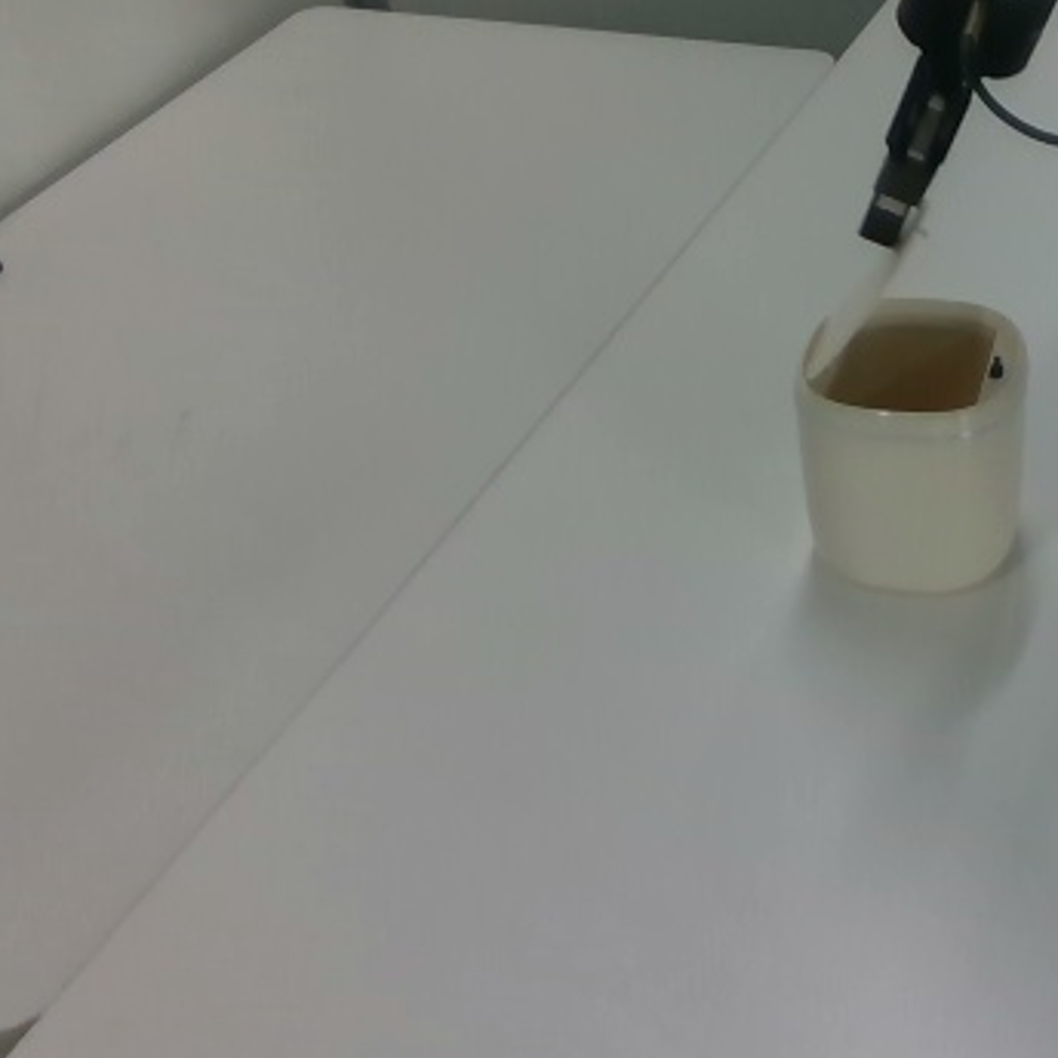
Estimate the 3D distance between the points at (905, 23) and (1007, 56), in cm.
5.5
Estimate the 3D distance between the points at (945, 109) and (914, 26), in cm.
4.4
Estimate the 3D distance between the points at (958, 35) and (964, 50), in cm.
0.9
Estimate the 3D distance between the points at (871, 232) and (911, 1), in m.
0.144
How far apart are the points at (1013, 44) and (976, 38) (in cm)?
2.0
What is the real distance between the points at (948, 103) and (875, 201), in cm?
9.8
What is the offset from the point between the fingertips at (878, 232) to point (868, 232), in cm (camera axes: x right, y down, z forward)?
-0.6, 0.2, -1.3
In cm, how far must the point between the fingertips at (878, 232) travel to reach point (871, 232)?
1.4
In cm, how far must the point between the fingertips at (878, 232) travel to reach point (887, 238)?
1.5
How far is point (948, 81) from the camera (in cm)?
95.3
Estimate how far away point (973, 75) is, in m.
0.950
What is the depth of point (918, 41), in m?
0.951
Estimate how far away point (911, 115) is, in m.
0.971
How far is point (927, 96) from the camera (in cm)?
96.1
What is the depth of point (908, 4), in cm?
95.2
